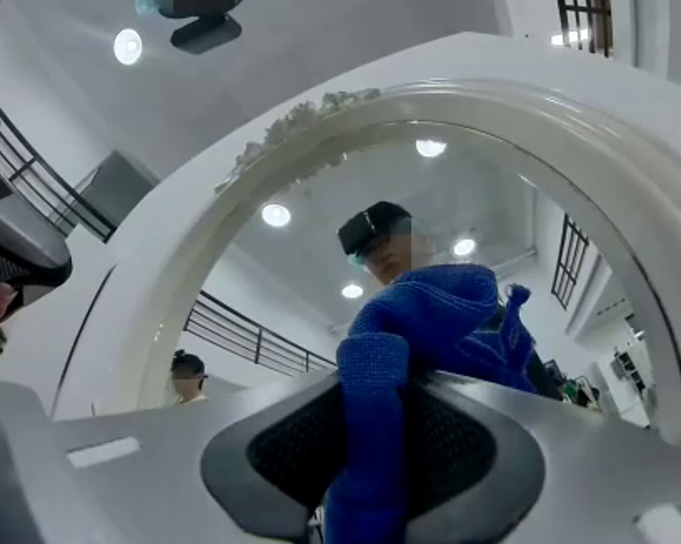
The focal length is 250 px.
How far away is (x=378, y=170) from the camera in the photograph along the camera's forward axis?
14.465 ft

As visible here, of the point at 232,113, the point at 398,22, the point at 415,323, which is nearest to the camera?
the point at 415,323

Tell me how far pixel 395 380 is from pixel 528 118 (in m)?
0.20

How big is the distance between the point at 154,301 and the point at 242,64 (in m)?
4.43

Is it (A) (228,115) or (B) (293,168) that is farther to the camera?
(A) (228,115)

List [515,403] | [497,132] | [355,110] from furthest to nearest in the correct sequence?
1. [355,110]
2. [497,132]
3. [515,403]

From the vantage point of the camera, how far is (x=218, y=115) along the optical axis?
148.16 inches

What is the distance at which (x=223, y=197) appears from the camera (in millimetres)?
355

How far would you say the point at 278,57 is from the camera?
3046 mm

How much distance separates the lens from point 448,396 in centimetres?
7.8

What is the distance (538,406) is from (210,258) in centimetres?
39.8

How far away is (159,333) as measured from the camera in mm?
295

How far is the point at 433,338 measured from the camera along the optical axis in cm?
10.0

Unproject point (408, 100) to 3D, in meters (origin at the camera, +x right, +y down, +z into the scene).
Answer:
(0.074, -0.195, 0.240)

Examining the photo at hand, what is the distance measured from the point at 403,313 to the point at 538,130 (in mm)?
173

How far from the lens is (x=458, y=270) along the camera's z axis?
4.11 inches

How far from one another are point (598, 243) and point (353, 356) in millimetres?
168

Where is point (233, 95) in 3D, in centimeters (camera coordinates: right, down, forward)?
(-187.5, -287.6, 352.7)

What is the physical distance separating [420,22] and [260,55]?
2.49 meters

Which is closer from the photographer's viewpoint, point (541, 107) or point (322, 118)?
point (541, 107)

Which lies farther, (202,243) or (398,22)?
(398,22)

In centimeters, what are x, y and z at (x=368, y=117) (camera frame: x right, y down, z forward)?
(3.3, -20.2, 29.0)

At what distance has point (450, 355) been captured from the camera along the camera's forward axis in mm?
102
